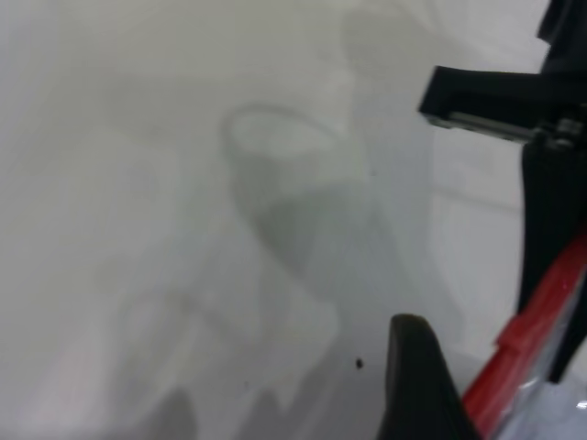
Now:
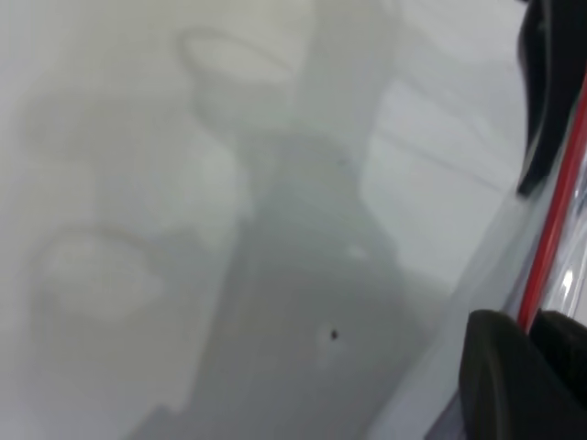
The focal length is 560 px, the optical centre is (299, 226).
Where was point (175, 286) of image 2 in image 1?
[189, 322]
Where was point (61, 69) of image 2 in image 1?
[74, 104]
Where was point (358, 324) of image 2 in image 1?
[384, 351]
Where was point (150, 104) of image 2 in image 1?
[165, 132]
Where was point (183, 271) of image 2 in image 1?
[198, 306]
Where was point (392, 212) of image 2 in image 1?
[424, 227]
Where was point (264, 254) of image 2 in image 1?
[283, 282]
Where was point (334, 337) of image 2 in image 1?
[359, 366]
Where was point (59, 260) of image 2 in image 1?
[71, 303]
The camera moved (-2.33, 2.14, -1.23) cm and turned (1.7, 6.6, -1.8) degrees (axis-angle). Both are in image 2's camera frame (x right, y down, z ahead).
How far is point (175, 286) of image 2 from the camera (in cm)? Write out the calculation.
In image 1: (189, 322)
Lens distortion: small
Corrected for the turn = (189, 322) rotated by (-1.7, -6.6, 1.8) degrees = (116, 338)
Shift in x = 116 − 175 = -59 px
Pixels from centre = 116 − 299 = -183 px
Depth = (focal length × move right − pixels from centre × move ahead) ÷ shift = (560 × (-2.33) − (-183) × (-1.23)) ÷ (-59) = (-1304.8 − 225.09) ÷ (-59) = -1529.89 ÷ (-59) = 25.9 cm
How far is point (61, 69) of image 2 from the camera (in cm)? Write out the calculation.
In image 1: (74, 104)
Lens distortion: small
Corrected for the turn = (74, 104) rotated by (-1.7, -6.6, 1.8) degrees = (1, 107)
Shift in x = 1 − 61 = -60 px
Pixels from centre = 1 − 299 = -298 px
Depth = (focal length × move right − pixels from centre × move ahead) ÷ shift = (560 × (-2.33) − (-298) × (-1.23)) ÷ (-60) = (-1304.8 − 366.54) ÷ (-60) = -1671.34 ÷ (-60) = 27.9 cm
